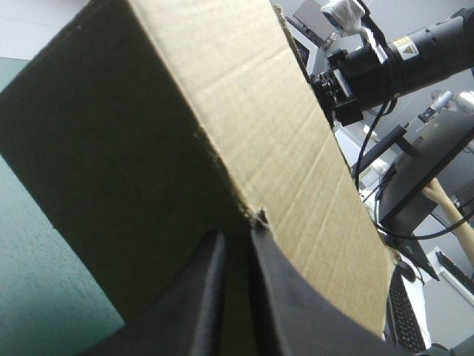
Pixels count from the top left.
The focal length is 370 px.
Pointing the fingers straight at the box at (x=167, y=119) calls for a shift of 2.2 centimeters to the left and 4.5 centimeters up.
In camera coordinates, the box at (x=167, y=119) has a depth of 10.9 centimeters.
